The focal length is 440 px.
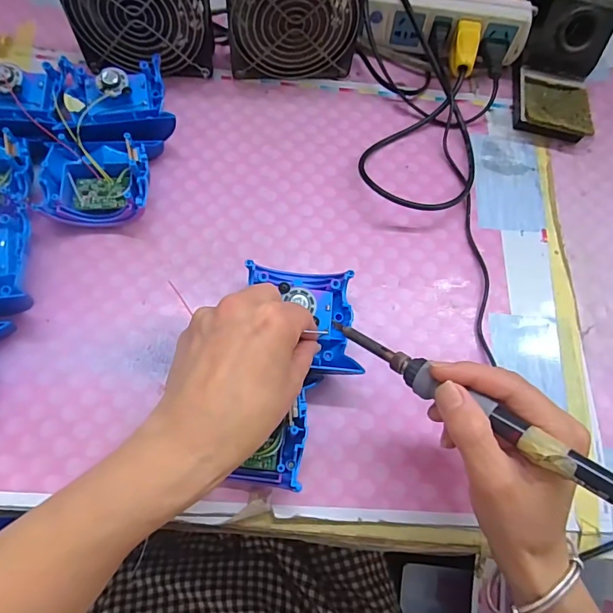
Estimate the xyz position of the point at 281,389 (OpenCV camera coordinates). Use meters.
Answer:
(-0.013, 0.045, 0.239)

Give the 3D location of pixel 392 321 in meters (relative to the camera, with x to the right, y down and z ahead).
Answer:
(0.071, 0.013, 0.363)

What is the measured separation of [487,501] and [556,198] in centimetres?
31.1

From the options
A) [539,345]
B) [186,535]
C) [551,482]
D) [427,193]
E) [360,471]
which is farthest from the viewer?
[186,535]

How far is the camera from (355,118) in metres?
0.438

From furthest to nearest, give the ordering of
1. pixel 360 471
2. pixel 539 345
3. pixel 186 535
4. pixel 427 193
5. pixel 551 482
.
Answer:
1. pixel 186 535
2. pixel 427 193
3. pixel 539 345
4. pixel 360 471
5. pixel 551 482

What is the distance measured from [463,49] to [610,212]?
20.7cm

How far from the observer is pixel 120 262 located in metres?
0.363

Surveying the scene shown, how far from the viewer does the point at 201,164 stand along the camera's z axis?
407 mm

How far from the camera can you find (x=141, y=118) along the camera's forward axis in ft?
1.224

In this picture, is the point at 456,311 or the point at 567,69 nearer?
the point at 456,311

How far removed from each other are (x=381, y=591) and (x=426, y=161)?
16.49 inches

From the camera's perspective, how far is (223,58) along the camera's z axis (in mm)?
452

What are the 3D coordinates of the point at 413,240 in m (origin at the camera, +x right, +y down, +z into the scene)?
(0.094, -0.058, 0.391)

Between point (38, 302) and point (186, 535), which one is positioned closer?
point (38, 302)

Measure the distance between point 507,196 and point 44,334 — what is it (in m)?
0.413

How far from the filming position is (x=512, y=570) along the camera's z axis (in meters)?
0.242

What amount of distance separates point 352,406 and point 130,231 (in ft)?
0.767

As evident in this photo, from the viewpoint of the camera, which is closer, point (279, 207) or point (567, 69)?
point (279, 207)

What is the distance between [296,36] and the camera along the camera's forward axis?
40.5 centimetres

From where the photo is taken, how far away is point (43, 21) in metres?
0.456

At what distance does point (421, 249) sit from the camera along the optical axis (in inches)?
15.29

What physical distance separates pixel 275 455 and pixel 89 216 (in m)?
0.240
